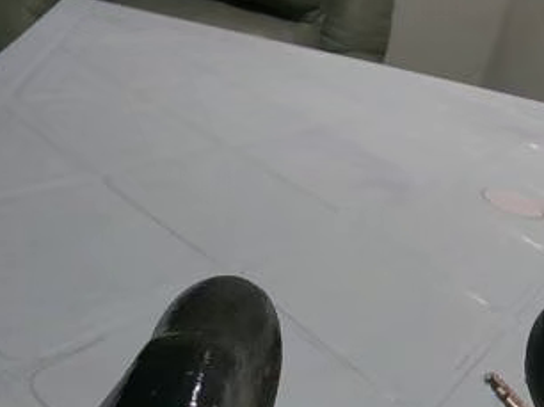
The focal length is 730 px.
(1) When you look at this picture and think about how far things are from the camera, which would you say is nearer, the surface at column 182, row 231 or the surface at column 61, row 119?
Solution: surface at column 182, row 231
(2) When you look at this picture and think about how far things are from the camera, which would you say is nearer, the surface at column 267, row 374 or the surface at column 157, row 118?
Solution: surface at column 267, row 374
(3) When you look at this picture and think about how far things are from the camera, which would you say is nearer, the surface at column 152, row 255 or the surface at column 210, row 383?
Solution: surface at column 210, row 383
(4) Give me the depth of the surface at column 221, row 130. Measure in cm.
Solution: 52.8
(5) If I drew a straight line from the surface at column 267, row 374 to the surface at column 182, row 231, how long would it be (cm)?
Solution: 27.7
